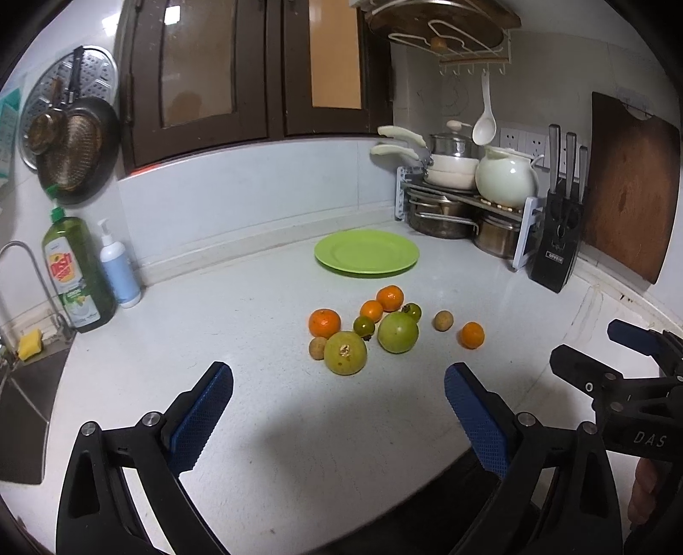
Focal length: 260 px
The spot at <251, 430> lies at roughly 223 mm from the camera.
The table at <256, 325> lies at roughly 368 mm from the camera.
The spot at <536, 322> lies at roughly 343 mm from the camera.
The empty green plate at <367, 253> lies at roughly 553 mm from the camera.
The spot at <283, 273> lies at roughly 497 mm from the camera.
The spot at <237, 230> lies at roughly 557 mm from the camera.
